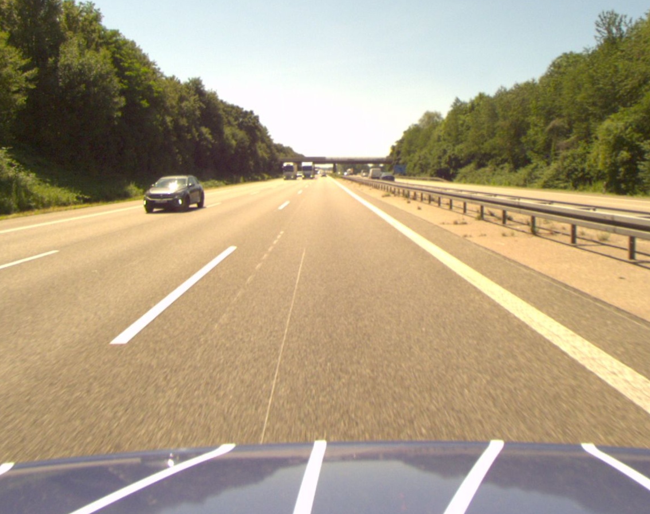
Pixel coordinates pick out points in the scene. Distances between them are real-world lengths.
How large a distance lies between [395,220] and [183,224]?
7.10 metres

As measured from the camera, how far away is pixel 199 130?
7263 centimetres

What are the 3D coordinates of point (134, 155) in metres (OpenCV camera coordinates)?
(-16.76, -9.03, 44.86)

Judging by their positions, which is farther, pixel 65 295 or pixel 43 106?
pixel 43 106

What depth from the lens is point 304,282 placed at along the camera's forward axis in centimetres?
796

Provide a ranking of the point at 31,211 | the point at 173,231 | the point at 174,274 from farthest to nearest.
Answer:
the point at 31,211
the point at 173,231
the point at 174,274

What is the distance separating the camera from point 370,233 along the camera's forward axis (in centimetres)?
1386

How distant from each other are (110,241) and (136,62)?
130 ft

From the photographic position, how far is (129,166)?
144ft

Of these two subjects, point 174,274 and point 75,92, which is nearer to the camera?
point 174,274

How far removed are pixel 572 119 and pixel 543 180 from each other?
8137 mm

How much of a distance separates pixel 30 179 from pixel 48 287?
25005mm

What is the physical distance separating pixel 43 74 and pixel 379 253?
32.1m

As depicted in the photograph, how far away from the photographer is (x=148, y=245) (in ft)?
41.1

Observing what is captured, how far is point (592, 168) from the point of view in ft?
178

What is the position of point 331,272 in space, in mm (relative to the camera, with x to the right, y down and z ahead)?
(99, 218, 8701)

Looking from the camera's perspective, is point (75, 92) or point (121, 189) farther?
point (121, 189)

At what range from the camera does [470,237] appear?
12.5 meters

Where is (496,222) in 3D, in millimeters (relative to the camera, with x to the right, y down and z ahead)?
(5163, -1107, 15819)

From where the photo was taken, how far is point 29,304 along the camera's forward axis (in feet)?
23.1

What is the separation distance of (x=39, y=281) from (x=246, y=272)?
3331mm

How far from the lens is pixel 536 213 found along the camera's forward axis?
1111 centimetres

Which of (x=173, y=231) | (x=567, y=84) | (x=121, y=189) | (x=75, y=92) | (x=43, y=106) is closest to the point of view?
(x=173, y=231)
